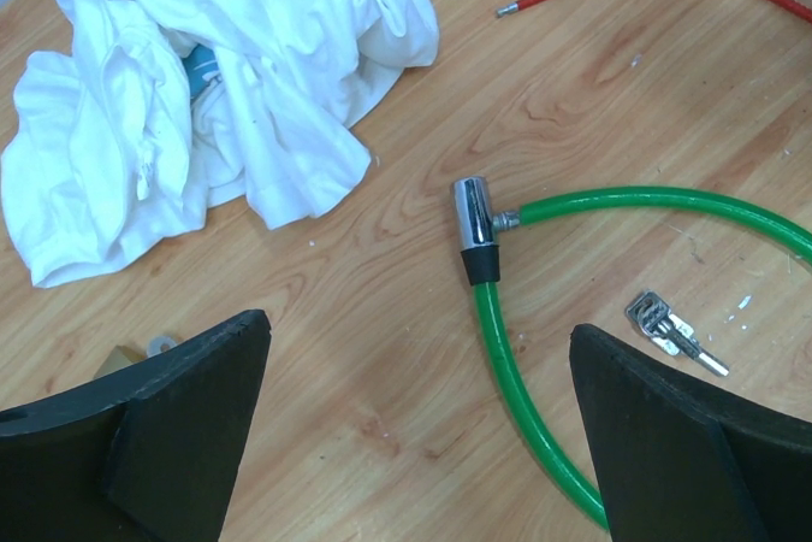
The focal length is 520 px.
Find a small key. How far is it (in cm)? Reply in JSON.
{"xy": [664, 328], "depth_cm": 27.2}
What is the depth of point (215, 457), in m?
0.115
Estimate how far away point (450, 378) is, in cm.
28.7
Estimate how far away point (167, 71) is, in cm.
27.0
